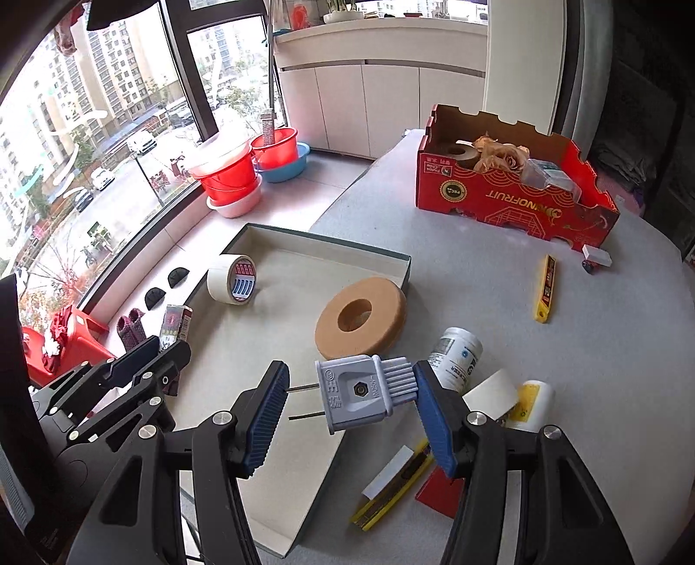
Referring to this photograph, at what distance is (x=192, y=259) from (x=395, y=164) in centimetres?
112.7

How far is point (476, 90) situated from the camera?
0.728 metres

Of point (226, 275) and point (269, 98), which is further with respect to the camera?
point (269, 98)

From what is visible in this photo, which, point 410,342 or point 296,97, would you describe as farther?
point 296,97

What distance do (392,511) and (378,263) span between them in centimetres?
23.4

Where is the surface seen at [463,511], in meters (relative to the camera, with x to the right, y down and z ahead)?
(0.025, 0.048, 0.042)

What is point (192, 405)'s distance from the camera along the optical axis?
0.217 metres

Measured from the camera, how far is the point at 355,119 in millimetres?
1174

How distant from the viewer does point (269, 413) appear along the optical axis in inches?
3.51

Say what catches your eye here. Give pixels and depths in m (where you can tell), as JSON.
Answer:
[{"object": "grey electric plug", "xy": [360, 393], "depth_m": 0.103}, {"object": "tan foam ring", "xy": [360, 317]}, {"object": "white bottle", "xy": [456, 358], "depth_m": 0.189}, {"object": "yellow utility knife", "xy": [546, 288], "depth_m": 0.245}, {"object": "white tape roll", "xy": [232, 278]}, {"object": "red cardboard fruit box", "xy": [513, 191], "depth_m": 0.262}]

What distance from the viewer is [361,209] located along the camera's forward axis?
0.354m

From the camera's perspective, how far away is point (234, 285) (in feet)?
0.883

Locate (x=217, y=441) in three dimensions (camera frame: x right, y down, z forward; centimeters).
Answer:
(-3.9, 4.3, 6.4)

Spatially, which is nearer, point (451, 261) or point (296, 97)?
point (451, 261)

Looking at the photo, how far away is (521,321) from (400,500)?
20.7cm

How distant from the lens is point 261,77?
1158 mm

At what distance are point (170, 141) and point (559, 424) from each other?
5.663ft

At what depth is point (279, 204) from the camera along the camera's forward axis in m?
1.290
